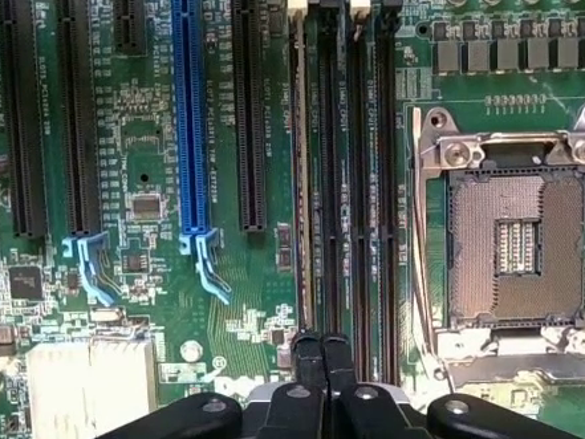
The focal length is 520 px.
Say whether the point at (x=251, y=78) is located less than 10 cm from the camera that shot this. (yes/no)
No.
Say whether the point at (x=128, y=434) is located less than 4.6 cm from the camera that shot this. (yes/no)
No.
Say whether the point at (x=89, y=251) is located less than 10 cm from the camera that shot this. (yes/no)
No.
